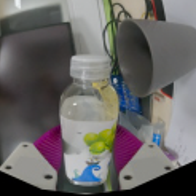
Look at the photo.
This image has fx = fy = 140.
**Question:** How far back from the lens is the grey cup at (x=160, y=51) in m?
**Answer:** Somewhere near 0.104 m.

**Question:** please estimate depth for pixel (x=19, y=142)
[m]
**Answer:** Approximately 0.338 m.

**Question:** Hey, which is nearer the camera, pixel (x=53, y=0) or pixel (x=173, y=21)?
**Answer:** Pixel (x=173, y=21) is nearer.

**Question:** Pixel (x=66, y=117) and pixel (x=39, y=126): which of them is farther from the lens?
**Answer:** It would be pixel (x=39, y=126).

**Question:** Of pixel (x=147, y=125) and pixel (x=188, y=37), which sits deeper in the scene?
**Answer:** Pixel (x=147, y=125), it's more distant.

**Question:** Now find how far pixel (x=66, y=117) is from the grey cup at (x=160, y=51). [m]
**Answer:** ~0.095 m

**Question:** distance from pixel (x=188, y=37) to pixel (x=53, y=0) in m?
**Answer:** Around 0.421 m, point to point.

